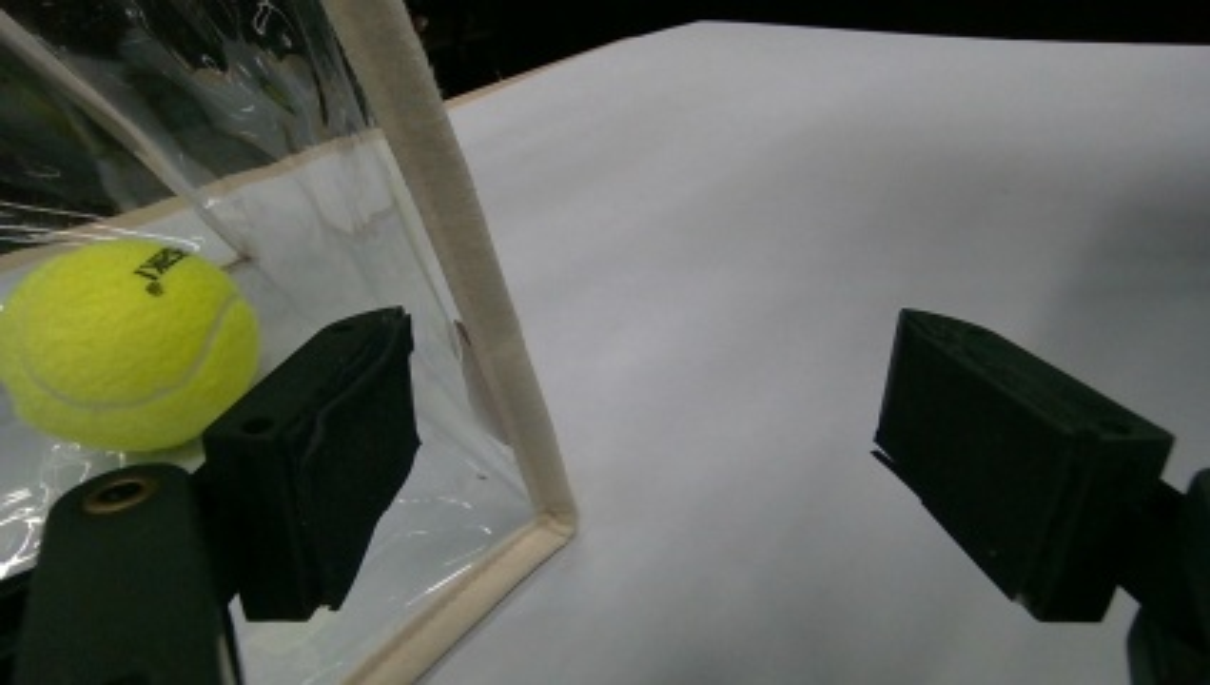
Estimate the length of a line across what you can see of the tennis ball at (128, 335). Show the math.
Actual size ~ 6.2 cm
Edges: (128, 241), (128, 449)
Size in the image = 449 - 241 = 208 px
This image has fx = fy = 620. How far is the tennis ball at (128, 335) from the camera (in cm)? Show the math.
Distance from the camera = focal length * actual size / size in the image = 620 * 6.2 / 208 = 18.5 cm
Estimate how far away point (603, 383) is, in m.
0.213
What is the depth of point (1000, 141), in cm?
34.4
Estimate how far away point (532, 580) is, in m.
0.156
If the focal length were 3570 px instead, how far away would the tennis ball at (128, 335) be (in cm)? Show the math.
Distance from the camera = focal length * actual size / size in the image = 3570 * 6.2 / 208 = 106.4 cm
